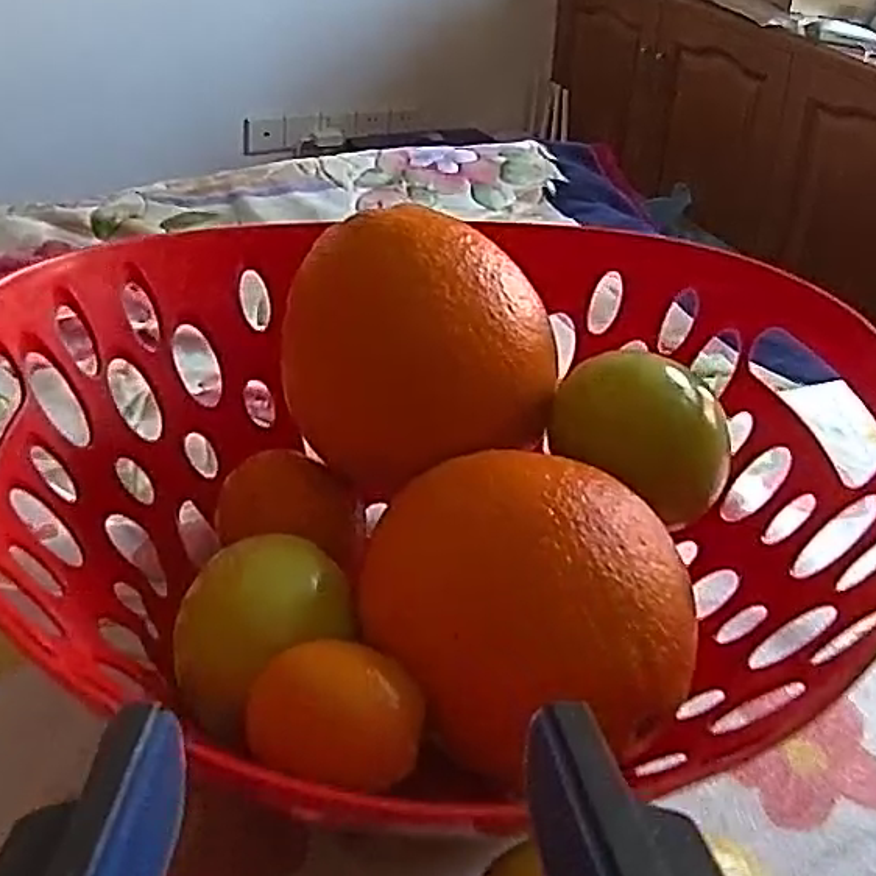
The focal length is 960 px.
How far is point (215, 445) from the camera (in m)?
0.30
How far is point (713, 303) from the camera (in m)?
0.28
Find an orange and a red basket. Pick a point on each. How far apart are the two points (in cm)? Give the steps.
Orange: pixel (526, 583), depth ≈ 20.0 cm
Red basket: pixel (136, 353), depth ≈ 28.2 cm
Difference in the image plane ≈ 11.9 cm
Depth difference = 28.2 - 20.0 = 8.2 cm
Straight-line distance = sqrt(difference in the image plane^2 + depth difference^2) = sqrt(11.9^2 + 8.2^2) = 14.5 cm
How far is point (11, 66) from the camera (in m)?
1.71
